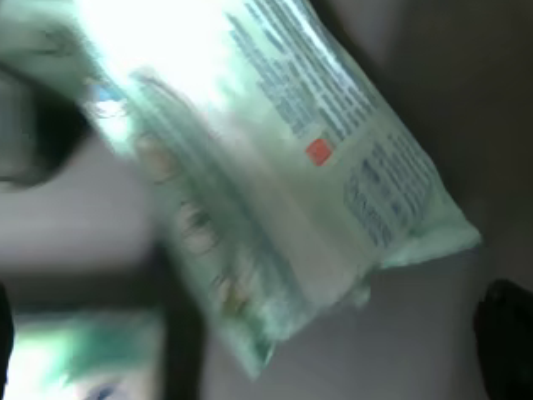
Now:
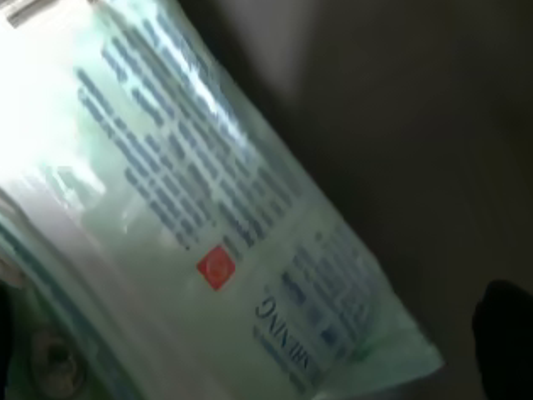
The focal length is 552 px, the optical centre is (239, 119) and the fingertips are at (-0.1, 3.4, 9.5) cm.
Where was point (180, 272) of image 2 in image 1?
[294, 154]
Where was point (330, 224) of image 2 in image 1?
[399, 130]
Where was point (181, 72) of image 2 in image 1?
[296, 19]
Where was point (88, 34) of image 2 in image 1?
out of view
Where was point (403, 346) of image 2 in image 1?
[451, 227]
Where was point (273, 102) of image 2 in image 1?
[363, 55]
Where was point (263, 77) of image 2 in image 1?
[355, 36]
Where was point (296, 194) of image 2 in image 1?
[375, 106]
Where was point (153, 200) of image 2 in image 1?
[277, 104]
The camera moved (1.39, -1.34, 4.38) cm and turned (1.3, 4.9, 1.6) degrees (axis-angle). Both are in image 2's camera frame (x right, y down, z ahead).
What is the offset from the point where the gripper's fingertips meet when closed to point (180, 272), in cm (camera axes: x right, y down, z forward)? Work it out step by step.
Match in image 1: (294, 154)
Lens distortion: small
Corrected for the turn = (294, 154) rotated by (-1.3, -4.9, -1.6) degrees = (248, 166)
Disparity in y = 166 - 272 = -106 px
Pixels from centre = 166 - 119 = 47 px
Depth = (focal length * move down - pixels from centre * move ahead) / disparity = (552 * (-1.34) - 47 * 4.38) / (-106) = (-739.68 - 205.86) / (-106) = -945.54 / (-106) = 8.9 cm
Right of the camera = (x - centre x) * depth / focal length = (180 - 239) * 8.9 / 552 = -1.0 cm
Down from the camera = (y - centre y) * depth / focal length = (272 - 119) * 8.9 / 552 = 2.5 cm
From the fingertips = (right, down, depth) - fingertips = (-1.0, 2.5, 8.9) - (-0.1, 3.4, 9.5) = (-0.9, -0.9, -0.6) cm
Between the fingers? maybe
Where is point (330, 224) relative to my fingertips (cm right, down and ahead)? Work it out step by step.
Match in image 1: (399, 130)
Lens distortion: small
Corrected for the turn = (399, 130) rotated by (-1.3, -4.9, -1.6) degrees = (349, 138)
Disparity in y = 138 - 224 = -86 px
Pixels from centre = 138 - 119 = 19 px
Depth = (focal length * move down - pixels from centre * move ahead) / disparity = (552 * (-1.34) - 19 * 4.38) / (-86) = (-739.68 - 83.22) / (-86) = -822.9 / (-86) = 9.6 cm
Right of the camera = (x - centre x) * depth / focal length = (330 - 239) * 9.6 / 552 = 1.6 cm
Down from the camera = (y - centre y) * depth / focal length = (224 - 119) * 9.6 / 552 = 1.8 cm
From the fingertips = (right, down, depth) - fingertips = (1.6, 1.8, 9.6) - (-0.1, 3.4, 9.5) = (1.7, -1.6, 0.1) cm
Between the fingers? maybe
